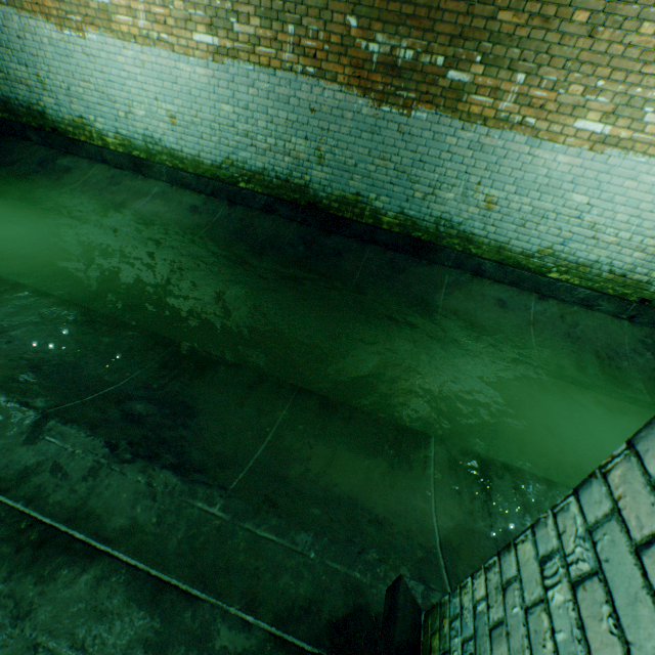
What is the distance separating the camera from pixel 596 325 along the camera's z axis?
4578mm

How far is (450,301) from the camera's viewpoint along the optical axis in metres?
4.68

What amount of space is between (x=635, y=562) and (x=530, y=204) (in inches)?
191

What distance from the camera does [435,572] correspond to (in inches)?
68.3

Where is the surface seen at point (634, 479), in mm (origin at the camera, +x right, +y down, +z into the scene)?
(579, 287, 619)

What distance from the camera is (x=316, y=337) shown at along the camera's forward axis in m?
3.82

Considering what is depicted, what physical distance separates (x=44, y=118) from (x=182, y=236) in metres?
3.89

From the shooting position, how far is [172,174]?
5594 mm

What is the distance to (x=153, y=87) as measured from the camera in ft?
16.5

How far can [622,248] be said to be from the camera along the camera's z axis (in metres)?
4.33

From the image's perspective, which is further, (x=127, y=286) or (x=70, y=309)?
(x=127, y=286)

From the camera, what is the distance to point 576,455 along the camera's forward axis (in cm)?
312

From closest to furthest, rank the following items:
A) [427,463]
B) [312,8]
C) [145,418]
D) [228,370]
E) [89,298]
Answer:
1. [145,418]
2. [427,463]
3. [228,370]
4. [89,298]
5. [312,8]

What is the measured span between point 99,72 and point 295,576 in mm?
7166

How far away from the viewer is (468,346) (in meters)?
4.14

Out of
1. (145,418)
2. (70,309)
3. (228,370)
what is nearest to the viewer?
(145,418)

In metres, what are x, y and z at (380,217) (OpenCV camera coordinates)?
(0.81, -1.70, 5.05)

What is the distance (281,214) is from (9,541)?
4878 millimetres

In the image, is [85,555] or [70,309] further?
[70,309]

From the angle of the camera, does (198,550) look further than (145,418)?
No

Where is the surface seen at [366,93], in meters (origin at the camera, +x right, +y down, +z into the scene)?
(0.51, -3.03, 4.25)

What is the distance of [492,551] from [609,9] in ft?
16.2

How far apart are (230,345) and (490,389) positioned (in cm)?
289
